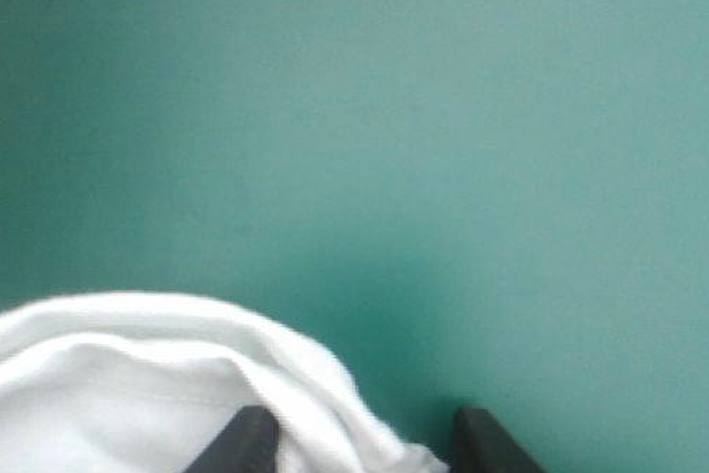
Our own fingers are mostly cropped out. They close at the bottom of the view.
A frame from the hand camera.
Input: Give me the in-plane correction for aiming the gripper at the shirt at pixel (92, 435). (Unit: cm) Reply in plain English.
Output: The horizontal and vertical correction to target the shirt at pixel (92, 435) is 4.8 cm left and 0.4 cm up.
